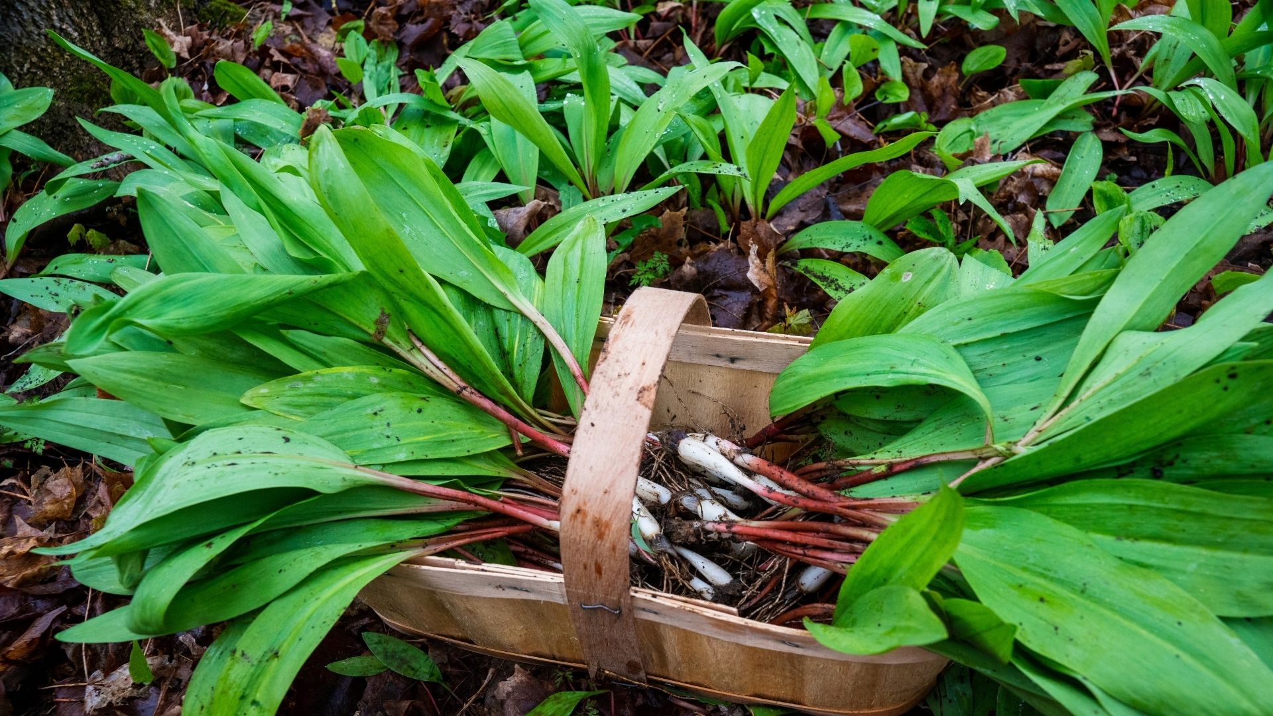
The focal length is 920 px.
Q1. Estimate the basket handle at 614,475's real width, not how big it looks in the image. (in cm) Roughly is fine.
A1. Roughly 3 centimeters.

Q2. How distant is the basket handle at 614,475 from the broad green leaf at 228,475 (cm)? Roughly is fine.
A2. roughly 18 centimeters

